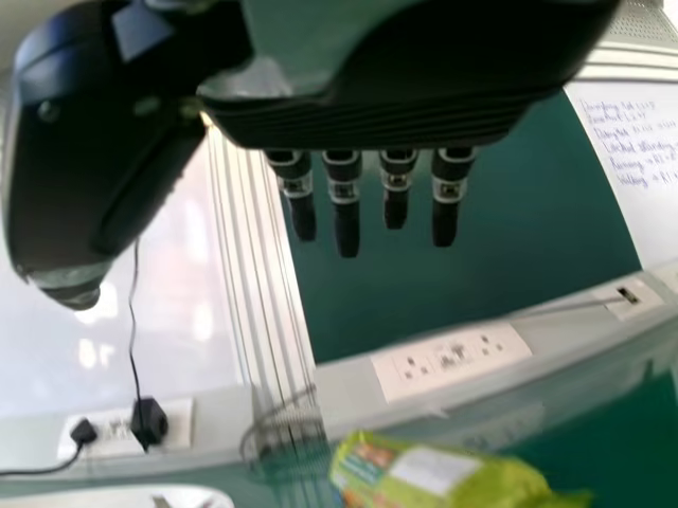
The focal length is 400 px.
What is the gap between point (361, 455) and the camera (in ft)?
0.625

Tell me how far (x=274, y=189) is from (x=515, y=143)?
18.31 inches

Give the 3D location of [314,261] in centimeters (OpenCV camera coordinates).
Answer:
(-7.7, 1.2, 64.3)

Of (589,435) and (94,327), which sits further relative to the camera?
(94,327)

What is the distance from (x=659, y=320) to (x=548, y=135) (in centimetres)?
41.6

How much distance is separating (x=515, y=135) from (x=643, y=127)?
0.362m

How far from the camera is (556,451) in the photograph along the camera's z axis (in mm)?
363

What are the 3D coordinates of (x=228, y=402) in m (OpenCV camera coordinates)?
(-0.188, 0.210, 0.525)

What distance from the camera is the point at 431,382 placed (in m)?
0.509

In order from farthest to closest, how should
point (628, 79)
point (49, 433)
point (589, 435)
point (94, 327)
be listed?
point (628, 79) → point (94, 327) → point (49, 433) → point (589, 435)

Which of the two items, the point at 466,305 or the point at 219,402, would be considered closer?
the point at 219,402

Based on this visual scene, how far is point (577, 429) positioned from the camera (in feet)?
1.262

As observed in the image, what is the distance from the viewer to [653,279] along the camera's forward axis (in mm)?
602

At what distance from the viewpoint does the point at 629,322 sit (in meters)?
0.535

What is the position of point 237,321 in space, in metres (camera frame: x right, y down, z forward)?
(-0.196, 0.106, 0.607)

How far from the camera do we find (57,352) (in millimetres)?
553

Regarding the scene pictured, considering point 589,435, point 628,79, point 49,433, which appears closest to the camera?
point 589,435

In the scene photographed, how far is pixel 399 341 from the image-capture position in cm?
60.3

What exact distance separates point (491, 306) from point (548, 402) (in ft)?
0.683

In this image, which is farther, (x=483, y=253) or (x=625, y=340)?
(x=483, y=253)

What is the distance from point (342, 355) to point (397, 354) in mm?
90

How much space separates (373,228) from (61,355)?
58.2 centimetres

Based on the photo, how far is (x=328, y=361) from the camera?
59.6 centimetres
